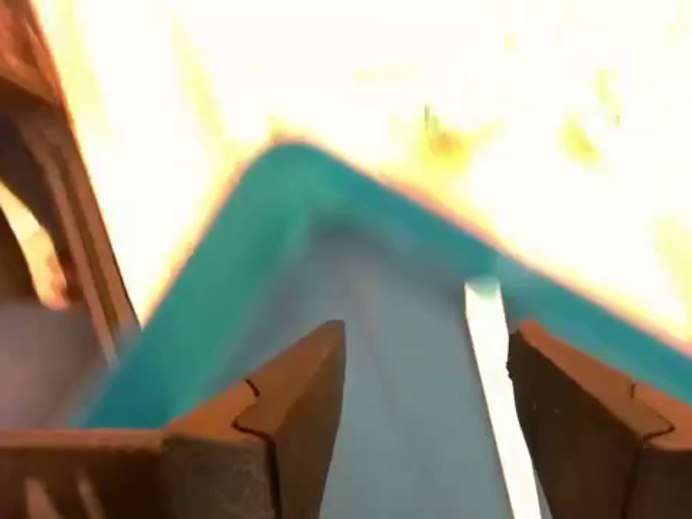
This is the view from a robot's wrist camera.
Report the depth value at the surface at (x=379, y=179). 23.2 centimetres
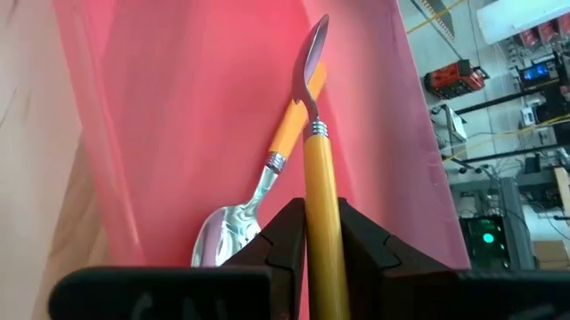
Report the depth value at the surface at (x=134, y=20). 13.3 centimetres
